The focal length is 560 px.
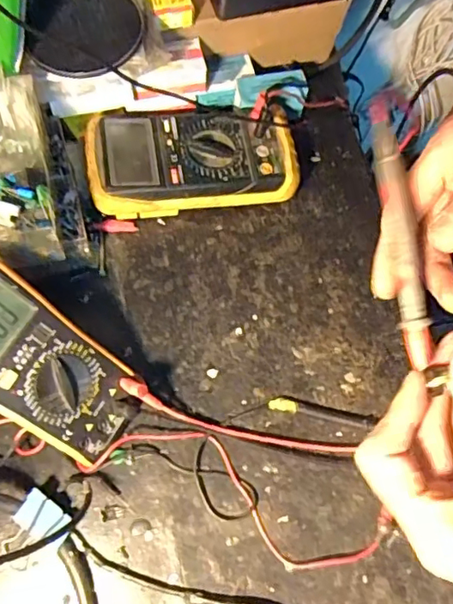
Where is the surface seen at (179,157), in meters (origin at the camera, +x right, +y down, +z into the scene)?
(-0.043, -0.130, 0.503)

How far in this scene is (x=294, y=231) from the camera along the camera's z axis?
0.529 metres

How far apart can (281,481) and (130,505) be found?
0.400 ft

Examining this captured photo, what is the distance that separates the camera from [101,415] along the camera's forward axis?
42.3 centimetres

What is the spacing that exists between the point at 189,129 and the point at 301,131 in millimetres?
121

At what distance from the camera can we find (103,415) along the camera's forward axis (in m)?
0.424

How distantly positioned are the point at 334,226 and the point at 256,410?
0.192 meters

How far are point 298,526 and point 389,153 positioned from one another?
0.289m

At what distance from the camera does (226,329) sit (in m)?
0.492

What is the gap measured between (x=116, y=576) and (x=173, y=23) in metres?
0.471

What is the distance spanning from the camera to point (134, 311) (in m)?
0.491

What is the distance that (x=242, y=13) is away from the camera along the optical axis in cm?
51.5

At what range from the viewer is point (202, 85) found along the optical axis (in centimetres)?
53.1

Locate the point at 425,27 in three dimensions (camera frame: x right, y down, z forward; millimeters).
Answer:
(267, -370, 774)

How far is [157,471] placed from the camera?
1.456ft

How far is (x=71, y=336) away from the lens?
0.404 m

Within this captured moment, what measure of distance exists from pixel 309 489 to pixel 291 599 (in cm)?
8.1

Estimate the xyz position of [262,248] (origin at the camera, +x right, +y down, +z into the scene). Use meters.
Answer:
(0.033, -0.050, 0.522)
